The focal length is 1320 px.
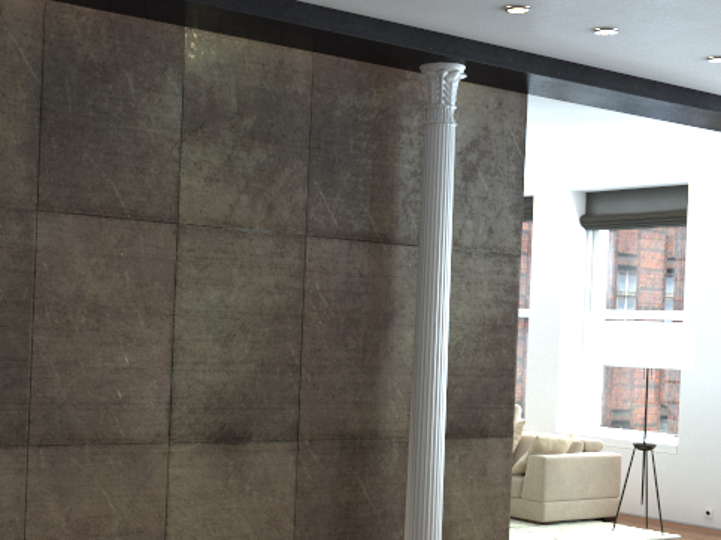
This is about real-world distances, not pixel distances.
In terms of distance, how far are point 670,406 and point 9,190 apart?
8.28 meters

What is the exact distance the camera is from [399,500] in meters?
6.89

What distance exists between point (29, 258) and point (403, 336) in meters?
2.19

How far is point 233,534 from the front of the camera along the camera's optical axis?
619 cm

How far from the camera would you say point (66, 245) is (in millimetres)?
5621

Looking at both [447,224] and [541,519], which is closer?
[447,224]

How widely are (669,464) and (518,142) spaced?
5363 mm

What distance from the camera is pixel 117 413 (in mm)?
5772

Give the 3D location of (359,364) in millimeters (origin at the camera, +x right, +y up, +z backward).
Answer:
(-9, -480, -6717)

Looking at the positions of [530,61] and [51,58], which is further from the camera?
[530,61]

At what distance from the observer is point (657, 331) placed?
10.8 meters

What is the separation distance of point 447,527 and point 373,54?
2.53 metres

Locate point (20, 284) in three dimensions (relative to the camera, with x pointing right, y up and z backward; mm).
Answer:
(-1431, -57, -5468)

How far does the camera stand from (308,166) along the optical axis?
6.51 m

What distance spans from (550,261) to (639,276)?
85 centimetres

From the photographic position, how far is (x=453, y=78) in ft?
22.1

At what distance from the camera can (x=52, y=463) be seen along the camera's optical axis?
18.2ft

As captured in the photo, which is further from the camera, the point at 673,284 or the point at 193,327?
the point at 673,284

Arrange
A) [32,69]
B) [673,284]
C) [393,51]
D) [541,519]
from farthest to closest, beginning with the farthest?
[673,284]
[541,519]
[393,51]
[32,69]

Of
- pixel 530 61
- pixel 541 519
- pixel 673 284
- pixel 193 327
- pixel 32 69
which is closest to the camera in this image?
pixel 32 69

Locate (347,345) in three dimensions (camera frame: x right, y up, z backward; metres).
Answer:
(-0.07, -0.38, -6.67)

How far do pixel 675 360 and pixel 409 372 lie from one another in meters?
4.42

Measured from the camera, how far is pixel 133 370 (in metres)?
5.83
